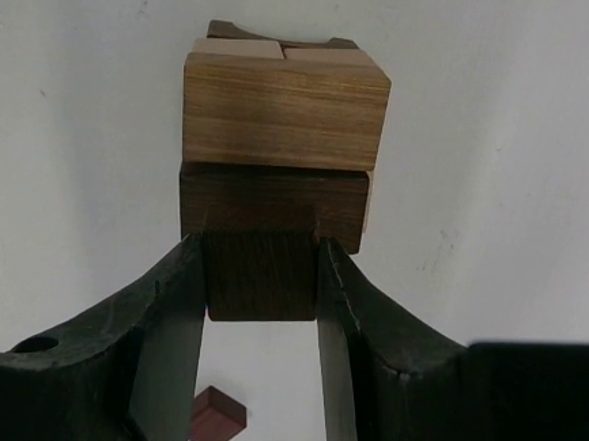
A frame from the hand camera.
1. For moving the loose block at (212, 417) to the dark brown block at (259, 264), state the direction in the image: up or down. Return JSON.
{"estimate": "up"}
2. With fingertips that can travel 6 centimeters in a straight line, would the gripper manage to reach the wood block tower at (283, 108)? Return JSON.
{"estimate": true}
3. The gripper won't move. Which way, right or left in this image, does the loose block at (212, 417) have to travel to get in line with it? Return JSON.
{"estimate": "right"}
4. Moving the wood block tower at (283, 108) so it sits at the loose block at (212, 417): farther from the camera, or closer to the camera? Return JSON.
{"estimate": "farther"}
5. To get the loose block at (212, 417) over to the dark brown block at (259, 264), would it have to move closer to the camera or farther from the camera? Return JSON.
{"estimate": "closer"}
